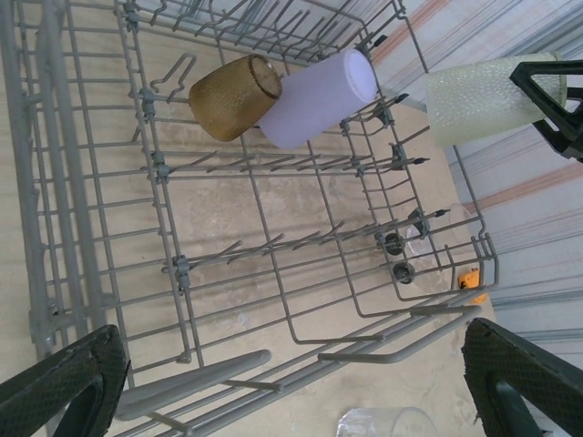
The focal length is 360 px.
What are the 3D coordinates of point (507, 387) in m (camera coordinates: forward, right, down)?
(0.081, 0.051, 0.040)

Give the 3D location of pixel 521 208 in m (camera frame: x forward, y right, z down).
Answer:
(0.750, 0.499, -0.017)

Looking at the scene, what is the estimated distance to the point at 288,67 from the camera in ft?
1.90

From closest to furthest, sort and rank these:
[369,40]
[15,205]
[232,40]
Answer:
[15,205], [232,40], [369,40]

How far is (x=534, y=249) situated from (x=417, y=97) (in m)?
0.42

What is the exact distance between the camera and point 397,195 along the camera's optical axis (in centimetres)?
65.2

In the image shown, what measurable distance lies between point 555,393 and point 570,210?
0.80 meters

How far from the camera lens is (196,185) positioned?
0.42 meters

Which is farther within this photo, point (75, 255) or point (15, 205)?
point (15, 205)

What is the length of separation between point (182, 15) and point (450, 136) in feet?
1.21

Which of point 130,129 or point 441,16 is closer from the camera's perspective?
point 130,129

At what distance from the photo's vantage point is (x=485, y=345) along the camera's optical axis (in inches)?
3.27

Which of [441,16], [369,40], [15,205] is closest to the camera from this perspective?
[15,205]

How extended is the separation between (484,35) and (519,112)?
46.2 cm

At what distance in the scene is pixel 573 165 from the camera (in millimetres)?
681

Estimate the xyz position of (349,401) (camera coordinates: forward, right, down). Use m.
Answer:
(0.444, 0.077, 0.233)

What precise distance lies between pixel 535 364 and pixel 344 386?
0.42 m

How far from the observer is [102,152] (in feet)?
1.19

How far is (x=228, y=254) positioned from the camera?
0.40m

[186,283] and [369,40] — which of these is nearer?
[186,283]

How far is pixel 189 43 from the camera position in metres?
0.48

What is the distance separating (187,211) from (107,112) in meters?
0.14

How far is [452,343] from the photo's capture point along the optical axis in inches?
23.70
